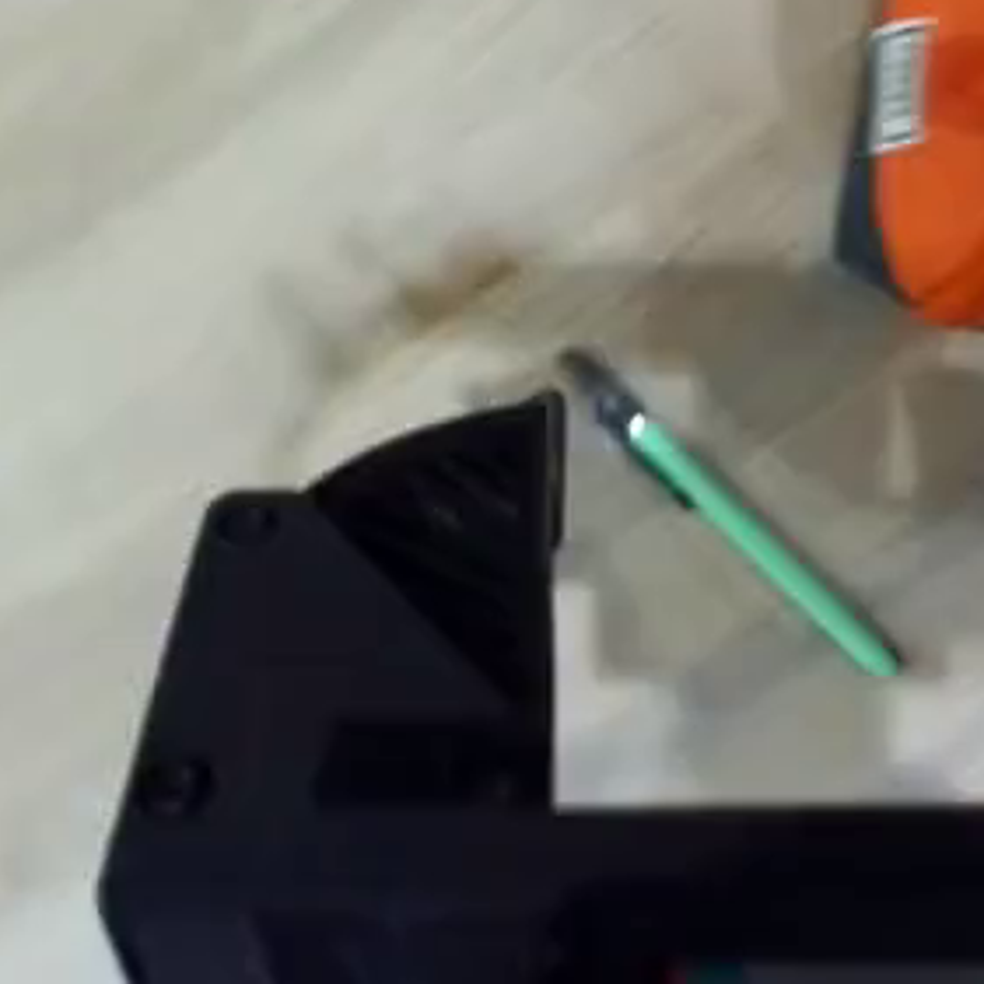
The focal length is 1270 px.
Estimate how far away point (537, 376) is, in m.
0.416
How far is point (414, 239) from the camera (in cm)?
42.0
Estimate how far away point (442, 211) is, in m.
0.421
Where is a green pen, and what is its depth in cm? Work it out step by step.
Pixel: (649, 442)
Endpoints: (562, 354), (886, 674)
Span in pixels = √((886 - 562)² + (674 - 354)²) = 455 px
Actual span ≈ 14.3 cm
Distance from the camera = focal length × actual span / span in pixels = 1270 × 14.3 / 455 = 39.9 cm
